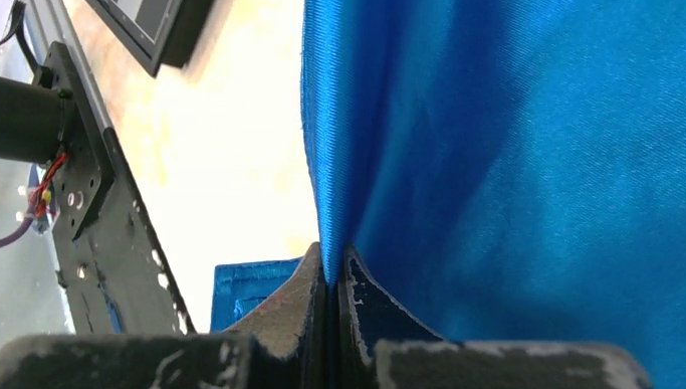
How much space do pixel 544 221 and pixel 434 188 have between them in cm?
3.8

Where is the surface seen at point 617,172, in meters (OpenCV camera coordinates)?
(0.073, -0.006, 0.114)

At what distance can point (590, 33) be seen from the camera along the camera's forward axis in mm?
121

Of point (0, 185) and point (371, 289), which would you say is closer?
point (371, 289)

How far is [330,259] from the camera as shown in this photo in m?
0.117

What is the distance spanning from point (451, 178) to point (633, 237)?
55mm

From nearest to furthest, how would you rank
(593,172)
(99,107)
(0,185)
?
(593,172) < (99,107) < (0,185)

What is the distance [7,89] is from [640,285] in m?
0.401

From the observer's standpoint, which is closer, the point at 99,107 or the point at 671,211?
the point at 671,211

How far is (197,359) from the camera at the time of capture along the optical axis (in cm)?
3.2

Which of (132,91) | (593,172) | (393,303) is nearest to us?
(393,303)

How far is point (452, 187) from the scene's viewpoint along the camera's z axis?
146mm

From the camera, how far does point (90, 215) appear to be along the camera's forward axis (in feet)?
1.051

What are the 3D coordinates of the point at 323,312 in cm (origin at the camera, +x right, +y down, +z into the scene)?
(-0.4, 2.5, 9.3)

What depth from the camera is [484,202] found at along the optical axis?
13.8 cm

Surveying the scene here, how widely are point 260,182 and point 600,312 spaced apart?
14.8 centimetres

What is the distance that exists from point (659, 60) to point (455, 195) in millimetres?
66

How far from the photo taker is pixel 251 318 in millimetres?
85

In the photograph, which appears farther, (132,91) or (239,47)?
(132,91)

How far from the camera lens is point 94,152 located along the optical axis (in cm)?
31.7

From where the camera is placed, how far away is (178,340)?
0.034 meters

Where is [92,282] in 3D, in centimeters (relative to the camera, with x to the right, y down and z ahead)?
(-17.6, 6.2, 30.6)

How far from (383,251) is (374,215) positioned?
0.045 ft
